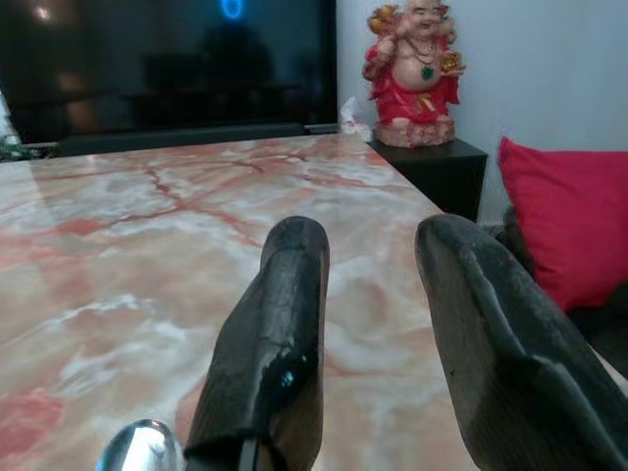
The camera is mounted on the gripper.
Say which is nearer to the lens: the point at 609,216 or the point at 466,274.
The point at 466,274 is closer to the camera.

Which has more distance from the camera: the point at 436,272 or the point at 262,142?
the point at 262,142

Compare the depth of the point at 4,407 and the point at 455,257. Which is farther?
My answer is the point at 4,407.

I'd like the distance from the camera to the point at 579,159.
33.3 inches, roughly.

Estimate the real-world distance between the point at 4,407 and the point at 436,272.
Somewhere around 10.5 inches.

